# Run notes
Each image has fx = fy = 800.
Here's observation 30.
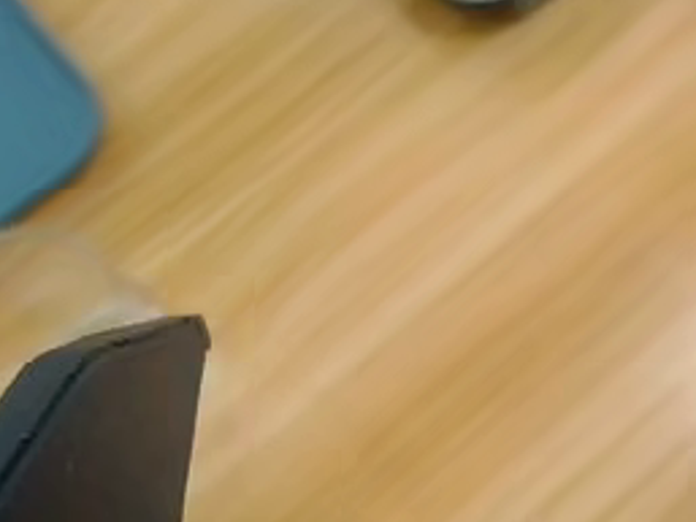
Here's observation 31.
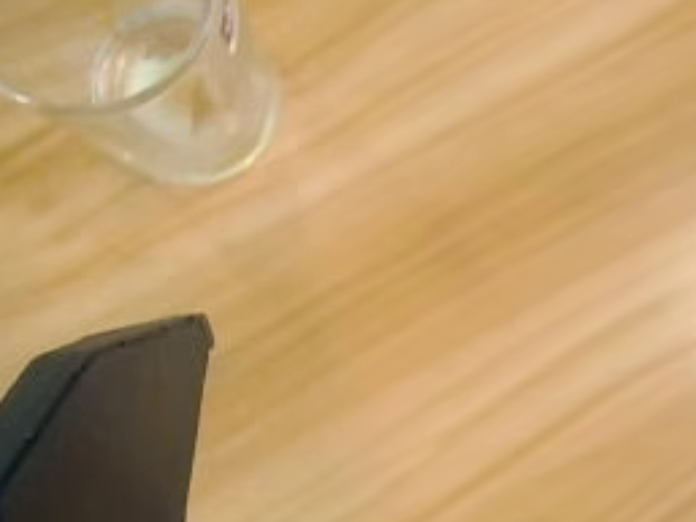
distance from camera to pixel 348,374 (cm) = 30
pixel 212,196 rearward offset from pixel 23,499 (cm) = 24
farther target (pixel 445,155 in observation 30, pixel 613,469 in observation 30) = pixel 445,155 in observation 30
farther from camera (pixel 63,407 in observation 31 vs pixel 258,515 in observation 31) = pixel 258,515 in observation 31
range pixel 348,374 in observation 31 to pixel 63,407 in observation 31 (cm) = 21
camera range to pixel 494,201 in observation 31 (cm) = 30
